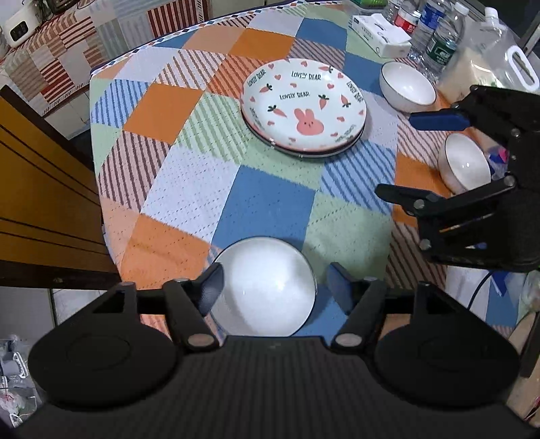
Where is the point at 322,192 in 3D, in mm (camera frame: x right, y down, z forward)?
(69, -23, 358)

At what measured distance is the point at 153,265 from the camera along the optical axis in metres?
0.312

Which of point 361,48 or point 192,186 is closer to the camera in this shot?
point 192,186

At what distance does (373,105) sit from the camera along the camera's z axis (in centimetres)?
42.2

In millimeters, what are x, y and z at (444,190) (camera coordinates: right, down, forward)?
(298, -32, 370)

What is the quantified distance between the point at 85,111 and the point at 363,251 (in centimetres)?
159.9

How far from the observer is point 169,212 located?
0.338 m

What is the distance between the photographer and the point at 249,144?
14.93 inches

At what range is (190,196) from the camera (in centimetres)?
34.7

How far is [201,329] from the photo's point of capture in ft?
0.218

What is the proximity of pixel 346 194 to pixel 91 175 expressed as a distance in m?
0.662

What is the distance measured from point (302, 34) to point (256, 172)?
38.7cm

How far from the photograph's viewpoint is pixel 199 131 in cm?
38.4

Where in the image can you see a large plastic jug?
(486, 57)

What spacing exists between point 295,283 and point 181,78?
1.389 feet

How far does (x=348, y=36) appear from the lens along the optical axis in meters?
0.499

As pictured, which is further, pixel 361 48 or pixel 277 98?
pixel 361 48

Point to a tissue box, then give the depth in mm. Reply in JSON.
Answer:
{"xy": [377, 30], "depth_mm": 447}

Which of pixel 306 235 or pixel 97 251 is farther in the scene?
pixel 97 251

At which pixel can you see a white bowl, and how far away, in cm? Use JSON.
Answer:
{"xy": [265, 287], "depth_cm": 30.0}
